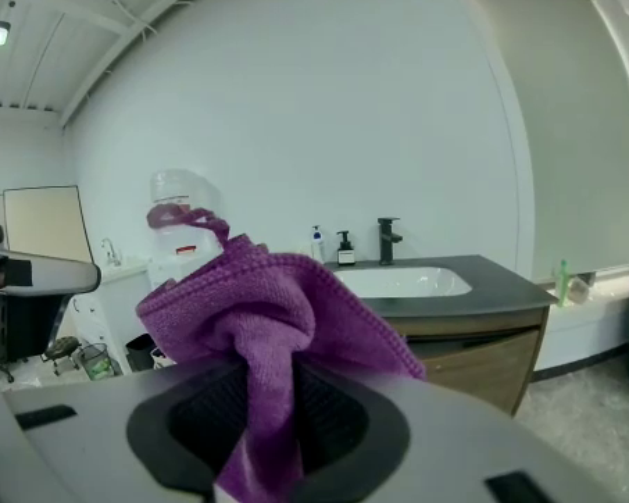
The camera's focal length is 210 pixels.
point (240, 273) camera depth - 86 millimetres
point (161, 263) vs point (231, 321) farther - point (161, 263)
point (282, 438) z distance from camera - 82 millimetres
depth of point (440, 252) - 848 millimetres
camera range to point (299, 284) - 96 millimetres
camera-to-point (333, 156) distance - 865 millimetres
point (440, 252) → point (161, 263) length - 1288 millimetres
